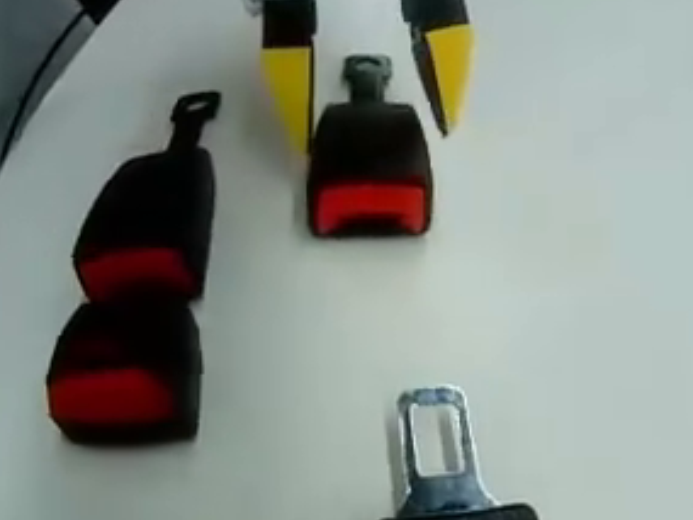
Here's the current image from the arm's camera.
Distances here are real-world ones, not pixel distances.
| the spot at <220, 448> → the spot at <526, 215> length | 173 millimetres |
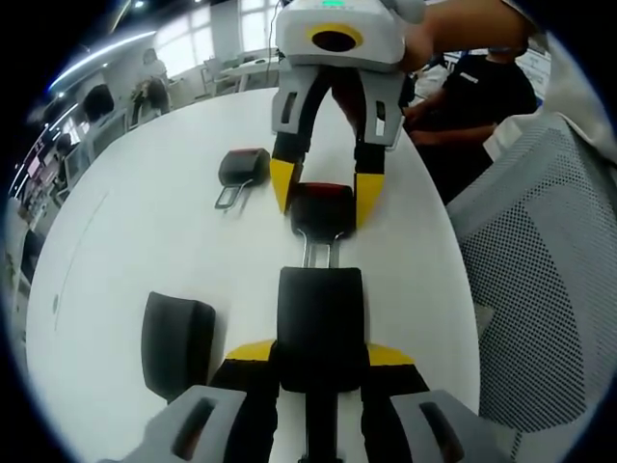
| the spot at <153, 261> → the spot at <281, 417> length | 176 millimetres |
